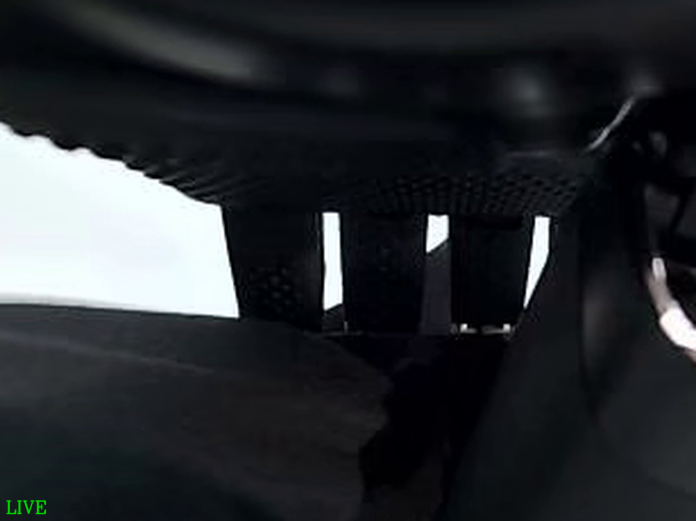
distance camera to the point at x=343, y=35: 2.6 in.
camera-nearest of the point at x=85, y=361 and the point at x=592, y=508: The point at x=592, y=508.
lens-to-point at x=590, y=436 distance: 2.6 in.
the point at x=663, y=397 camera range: 2.3 in.
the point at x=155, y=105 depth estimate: 3.1 in.
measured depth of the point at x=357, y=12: 2.6 in.
